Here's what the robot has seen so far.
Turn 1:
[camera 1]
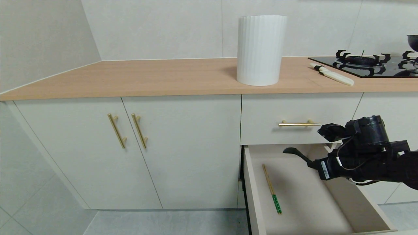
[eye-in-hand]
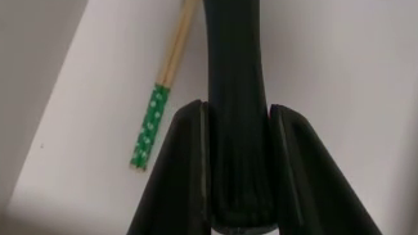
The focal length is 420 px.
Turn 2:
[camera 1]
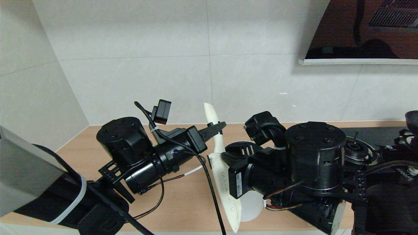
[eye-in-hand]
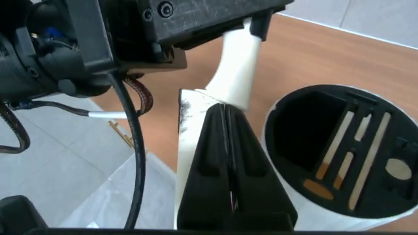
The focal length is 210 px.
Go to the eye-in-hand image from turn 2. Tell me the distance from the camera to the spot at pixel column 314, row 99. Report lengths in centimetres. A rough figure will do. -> 25 centimetres
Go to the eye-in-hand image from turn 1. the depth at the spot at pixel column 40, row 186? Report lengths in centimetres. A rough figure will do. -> 36 centimetres
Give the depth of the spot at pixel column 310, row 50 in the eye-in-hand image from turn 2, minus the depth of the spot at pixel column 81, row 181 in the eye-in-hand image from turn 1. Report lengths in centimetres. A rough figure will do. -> 24 centimetres
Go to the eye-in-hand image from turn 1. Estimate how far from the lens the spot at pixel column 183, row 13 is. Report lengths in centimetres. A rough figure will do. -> 38 centimetres
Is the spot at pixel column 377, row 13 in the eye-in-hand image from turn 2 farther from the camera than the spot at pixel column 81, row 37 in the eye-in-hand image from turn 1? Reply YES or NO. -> YES
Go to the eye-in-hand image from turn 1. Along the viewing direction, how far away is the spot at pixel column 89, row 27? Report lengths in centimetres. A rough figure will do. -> 38 centimetres
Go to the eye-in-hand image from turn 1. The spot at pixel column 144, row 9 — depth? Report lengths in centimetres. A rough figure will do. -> 38 centimetres
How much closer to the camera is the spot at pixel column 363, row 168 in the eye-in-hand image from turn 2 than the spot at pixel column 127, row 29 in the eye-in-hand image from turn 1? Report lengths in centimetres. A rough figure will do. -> 18 centimetres
